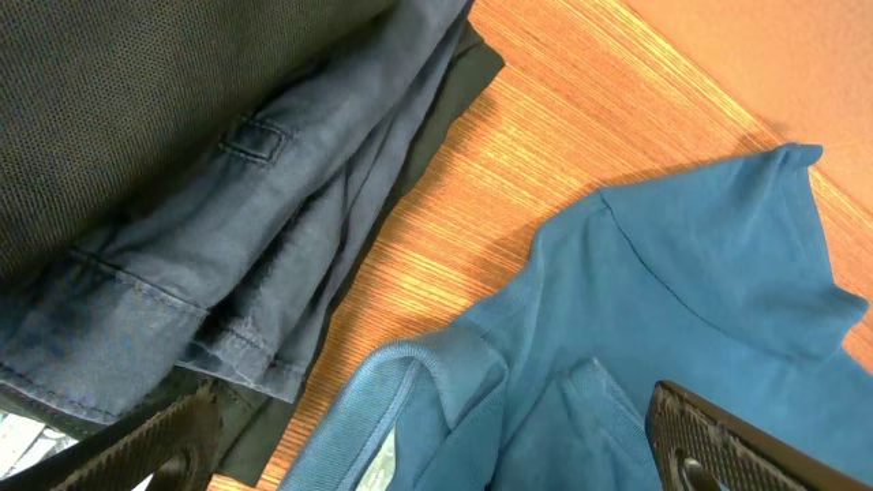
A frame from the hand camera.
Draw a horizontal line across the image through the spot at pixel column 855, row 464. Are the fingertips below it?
no
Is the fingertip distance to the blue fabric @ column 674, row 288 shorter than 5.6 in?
no
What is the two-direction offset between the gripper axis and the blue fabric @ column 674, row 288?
right 6.6 in and down 3.6 in
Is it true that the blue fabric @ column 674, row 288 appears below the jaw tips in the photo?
no
